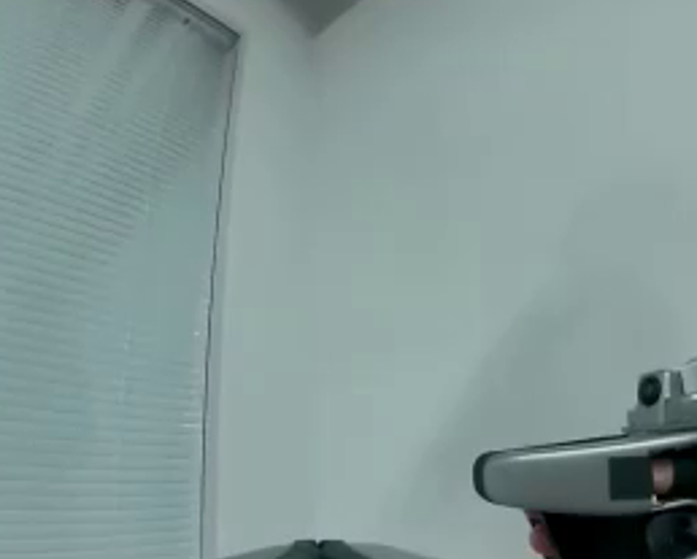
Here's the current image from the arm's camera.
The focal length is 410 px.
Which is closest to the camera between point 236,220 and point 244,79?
Point 236,220
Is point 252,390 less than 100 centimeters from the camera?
Yes
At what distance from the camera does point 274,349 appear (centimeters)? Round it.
87 centimeters
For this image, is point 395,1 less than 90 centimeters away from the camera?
No
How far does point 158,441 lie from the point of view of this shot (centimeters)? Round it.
63 centimeters
